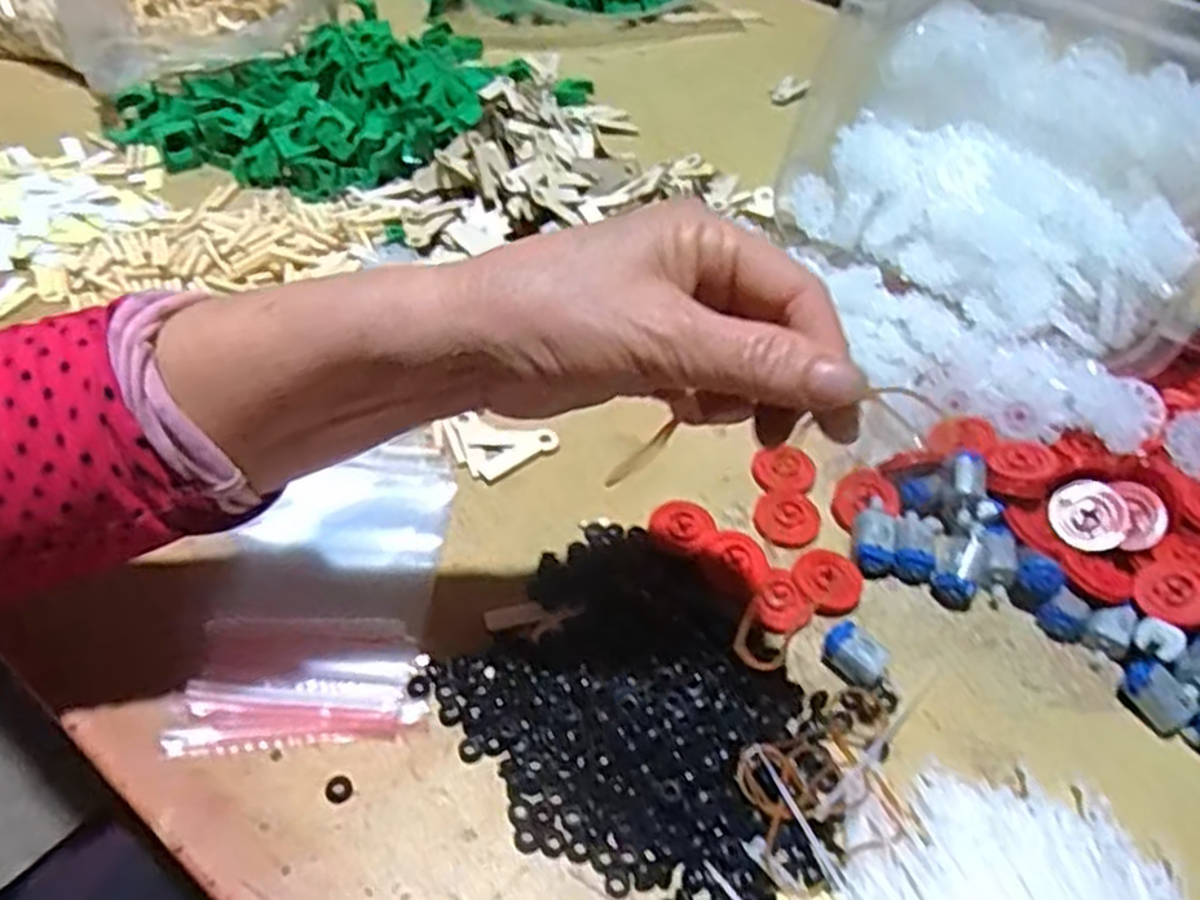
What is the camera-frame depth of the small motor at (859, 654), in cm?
38.3
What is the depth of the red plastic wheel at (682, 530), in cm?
42.2
